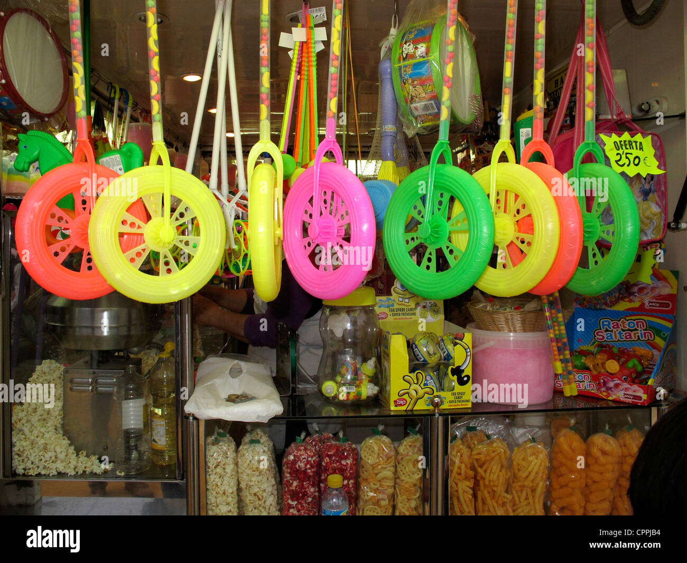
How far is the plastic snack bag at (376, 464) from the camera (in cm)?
136.8
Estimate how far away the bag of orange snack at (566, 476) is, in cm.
139.8
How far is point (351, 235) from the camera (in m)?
0.893
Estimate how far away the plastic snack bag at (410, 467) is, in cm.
136.6
